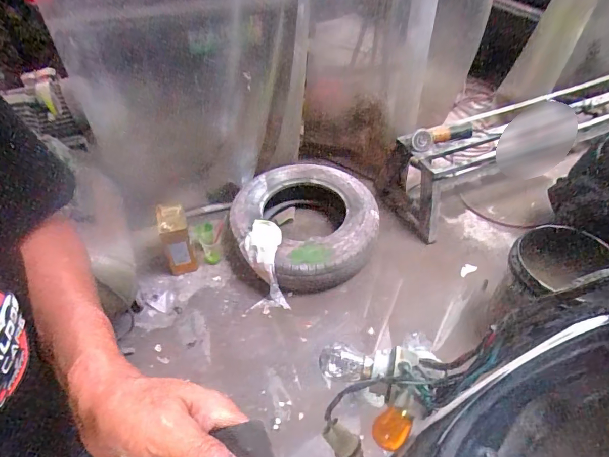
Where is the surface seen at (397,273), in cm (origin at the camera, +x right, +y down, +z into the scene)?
(43.4, 20.7, 189.1)

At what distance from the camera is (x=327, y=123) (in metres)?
2.29

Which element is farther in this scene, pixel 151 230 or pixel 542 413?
pixel 151 230

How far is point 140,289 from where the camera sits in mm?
1548

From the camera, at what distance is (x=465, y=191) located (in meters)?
2.15

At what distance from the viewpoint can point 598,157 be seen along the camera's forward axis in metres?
1.61

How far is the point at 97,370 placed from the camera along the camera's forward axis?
27.6 cm

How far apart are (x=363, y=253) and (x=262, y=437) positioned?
53.55 inches

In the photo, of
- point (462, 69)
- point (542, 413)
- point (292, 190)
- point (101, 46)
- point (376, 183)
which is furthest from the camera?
point (462, 69)

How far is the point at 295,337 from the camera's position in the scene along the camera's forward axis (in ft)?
4.81

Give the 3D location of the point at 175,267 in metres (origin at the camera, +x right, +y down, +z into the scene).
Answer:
(-0.535, 0.163, 1.666)

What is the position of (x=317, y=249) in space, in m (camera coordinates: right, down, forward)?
(0.050, 0.082, 1.563)

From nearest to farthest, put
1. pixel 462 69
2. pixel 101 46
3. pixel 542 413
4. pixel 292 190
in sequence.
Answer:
pixel 542 413 → pixel 101 46 → pixel 292 190 → pixel 462 69

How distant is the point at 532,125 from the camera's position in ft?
7.34

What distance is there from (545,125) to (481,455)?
98.87 inches

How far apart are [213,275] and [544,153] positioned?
194.7 cm

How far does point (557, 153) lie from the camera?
228.9 cm

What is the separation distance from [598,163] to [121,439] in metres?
1.91

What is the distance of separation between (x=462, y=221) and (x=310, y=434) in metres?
1.23

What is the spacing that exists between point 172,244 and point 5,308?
4.576 ft

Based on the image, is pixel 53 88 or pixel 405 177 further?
pixel 405 177

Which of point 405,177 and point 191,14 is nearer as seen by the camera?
point 191,14

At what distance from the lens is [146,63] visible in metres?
1.49
